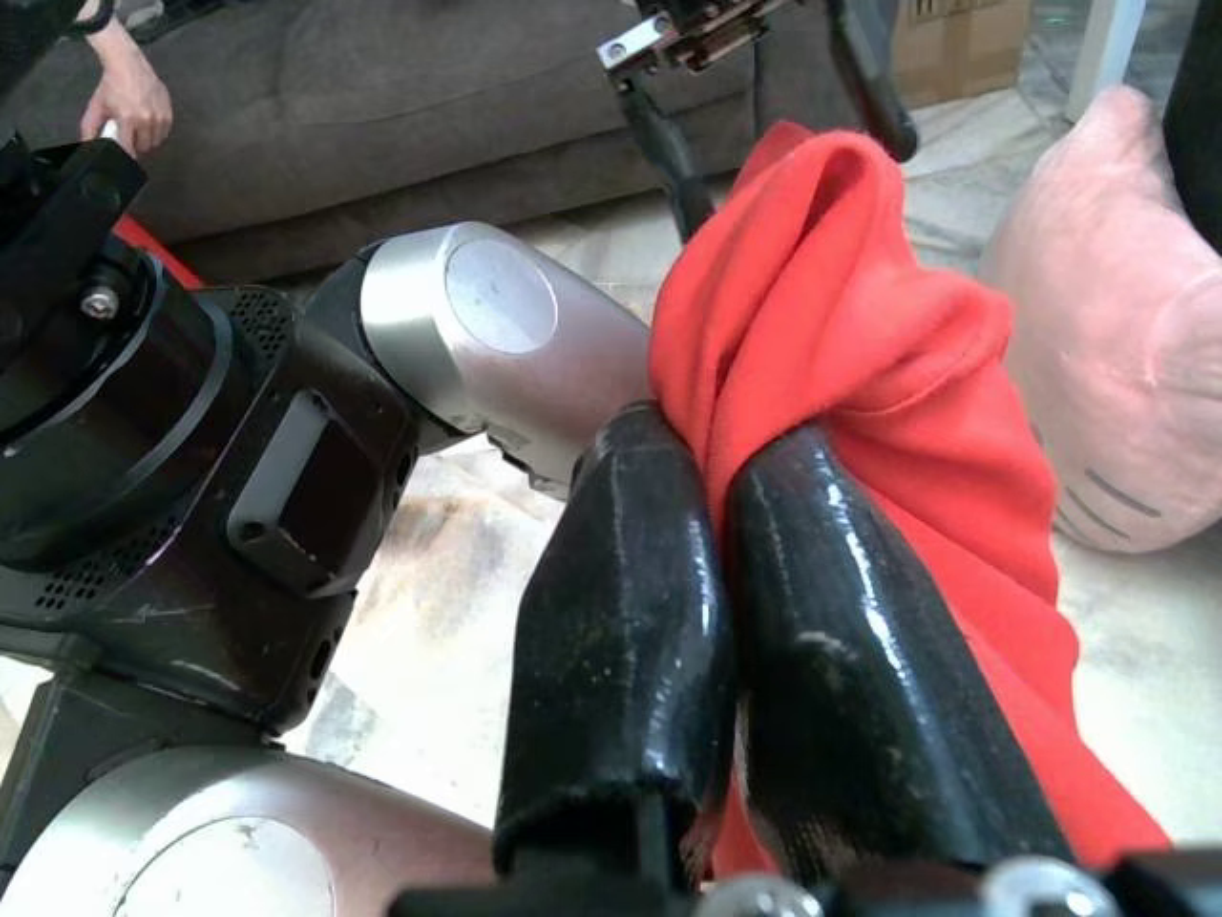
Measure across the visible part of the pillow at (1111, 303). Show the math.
True size ≈ 42.4 cm
Edge pixels: (1062, 140), (1182, 537)
Apparent size = √((1182 - 1062)² + (537 - 140)²) = 415 px
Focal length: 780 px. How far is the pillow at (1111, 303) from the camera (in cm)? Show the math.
Distance from the camera = focal length · true size / apparent size = 780 · 42.4 / 415 = 79.7 cm
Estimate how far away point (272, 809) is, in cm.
17.8
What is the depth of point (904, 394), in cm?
8.5
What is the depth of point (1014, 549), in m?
0.12
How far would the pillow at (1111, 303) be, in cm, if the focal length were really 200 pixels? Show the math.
Distance from the camera = focal length · true size / apparent size = 200 · 42.4 / 415 = 20.4 cm
